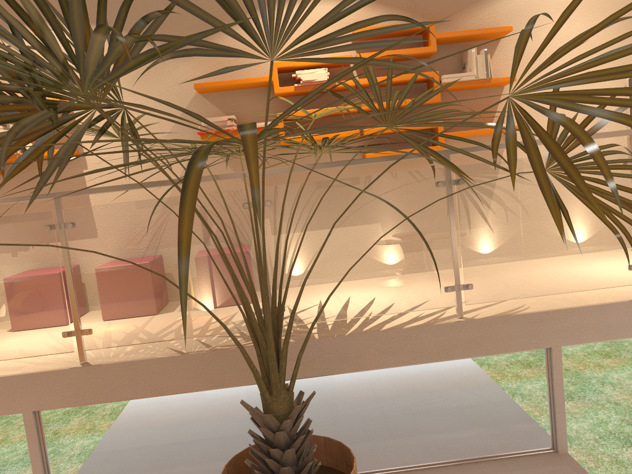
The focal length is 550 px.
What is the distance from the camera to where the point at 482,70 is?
3.96 meters

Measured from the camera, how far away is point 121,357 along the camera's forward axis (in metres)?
2.90

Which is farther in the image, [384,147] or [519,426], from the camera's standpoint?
[384,147]

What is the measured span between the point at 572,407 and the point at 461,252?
1.07 metres

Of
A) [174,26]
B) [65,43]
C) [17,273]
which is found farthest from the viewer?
[174,26]

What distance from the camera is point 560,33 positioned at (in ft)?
13.8

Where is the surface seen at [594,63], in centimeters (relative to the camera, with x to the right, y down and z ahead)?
(73, -45, 143)

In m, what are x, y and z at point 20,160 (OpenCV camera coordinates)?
(-1.10, -0.28, 2.03)

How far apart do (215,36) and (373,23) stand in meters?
2.67

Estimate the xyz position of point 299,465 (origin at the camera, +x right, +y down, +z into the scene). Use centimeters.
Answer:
(-7, 93, 224)

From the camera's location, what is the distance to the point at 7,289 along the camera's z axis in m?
2.78

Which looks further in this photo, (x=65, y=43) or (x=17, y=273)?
(x=17, y=273)

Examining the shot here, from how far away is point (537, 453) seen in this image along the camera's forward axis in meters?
2.99

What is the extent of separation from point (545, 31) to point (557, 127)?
7.39 ft

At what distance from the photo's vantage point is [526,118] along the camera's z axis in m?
1.43

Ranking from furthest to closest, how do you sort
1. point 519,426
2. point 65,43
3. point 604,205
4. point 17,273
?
point 519,426
point 17,273
point 604,205
point 65,43

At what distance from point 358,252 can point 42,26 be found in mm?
1951

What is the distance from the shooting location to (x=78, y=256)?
2778mm

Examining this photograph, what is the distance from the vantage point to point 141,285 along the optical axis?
281 cm

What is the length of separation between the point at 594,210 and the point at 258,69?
2.81 m

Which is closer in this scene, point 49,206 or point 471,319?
point 471,319

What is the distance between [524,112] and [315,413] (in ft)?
6.65

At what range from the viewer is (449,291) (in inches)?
113
